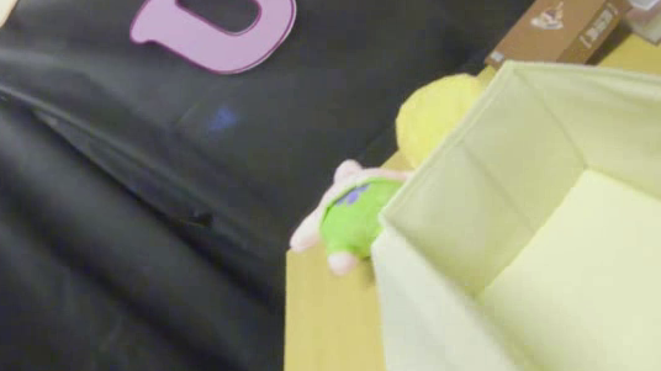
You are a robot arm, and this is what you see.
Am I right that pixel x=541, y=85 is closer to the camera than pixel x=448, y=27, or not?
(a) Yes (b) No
a
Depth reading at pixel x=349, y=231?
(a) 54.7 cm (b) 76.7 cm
a
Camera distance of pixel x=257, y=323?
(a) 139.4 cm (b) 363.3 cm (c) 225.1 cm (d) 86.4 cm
d
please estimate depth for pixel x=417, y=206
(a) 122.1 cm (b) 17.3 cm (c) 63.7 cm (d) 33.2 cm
d
